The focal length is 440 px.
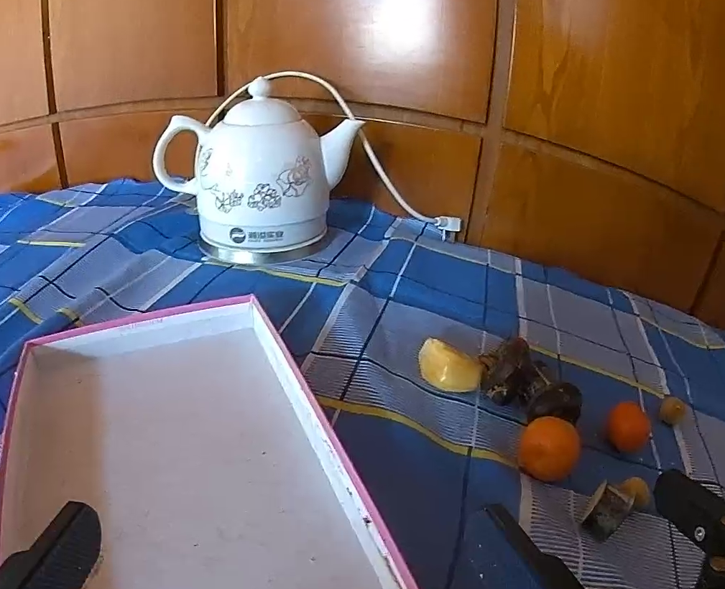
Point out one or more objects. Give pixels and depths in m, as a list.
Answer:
- white ceramic electric kettle [261, 182]: 0.423 m

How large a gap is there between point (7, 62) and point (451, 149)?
87.0cm

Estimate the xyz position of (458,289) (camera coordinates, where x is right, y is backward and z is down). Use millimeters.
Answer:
(102, -460, -8)

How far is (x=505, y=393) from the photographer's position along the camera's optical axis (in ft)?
0.992

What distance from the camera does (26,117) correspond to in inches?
25.94

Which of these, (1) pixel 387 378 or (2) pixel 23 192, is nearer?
(1) pixel 387 378

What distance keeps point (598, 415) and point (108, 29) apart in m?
0.849

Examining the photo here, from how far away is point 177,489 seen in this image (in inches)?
8.23

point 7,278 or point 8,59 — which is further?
point 8,59

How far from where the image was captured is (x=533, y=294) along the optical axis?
0.490 meters

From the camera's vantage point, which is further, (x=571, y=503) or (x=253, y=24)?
(x=253, y=24)

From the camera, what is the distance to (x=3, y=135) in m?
0.690

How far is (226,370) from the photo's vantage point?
11.83 inches

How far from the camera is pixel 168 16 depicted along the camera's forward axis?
0.540 metres

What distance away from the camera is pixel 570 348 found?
1.321 ft

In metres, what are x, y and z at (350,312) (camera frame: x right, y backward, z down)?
(-0.010, -0.375, 0.015)

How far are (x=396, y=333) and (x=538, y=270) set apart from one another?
276mm

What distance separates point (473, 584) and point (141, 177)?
76.1cm
